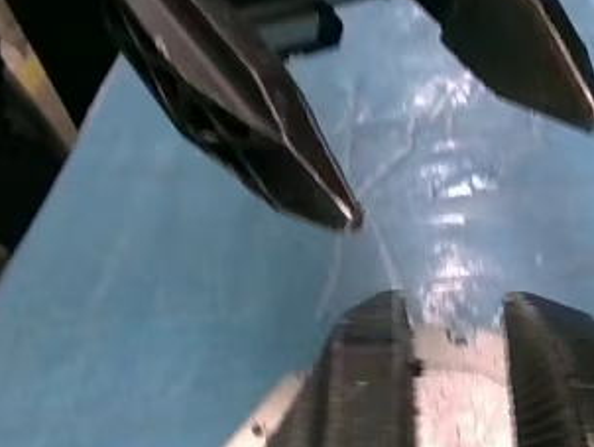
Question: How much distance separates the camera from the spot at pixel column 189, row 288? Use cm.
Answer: 25.9 centimeters.

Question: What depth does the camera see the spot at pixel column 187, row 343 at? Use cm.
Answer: 24.1 centimeters.

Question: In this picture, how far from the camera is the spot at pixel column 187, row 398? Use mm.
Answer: 225 millimeters.

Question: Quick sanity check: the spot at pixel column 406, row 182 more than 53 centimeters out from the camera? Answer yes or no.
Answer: No.

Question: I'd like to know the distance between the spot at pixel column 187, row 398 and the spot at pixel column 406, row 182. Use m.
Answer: 0.108 meters.

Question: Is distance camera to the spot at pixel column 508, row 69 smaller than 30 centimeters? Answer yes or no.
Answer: Yes.

